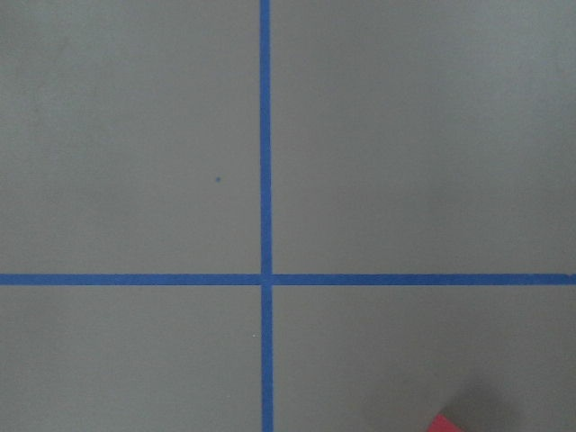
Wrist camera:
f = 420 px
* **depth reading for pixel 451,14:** 15.9 in.
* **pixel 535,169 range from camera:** 15.1 in.
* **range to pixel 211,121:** 15.5 in.
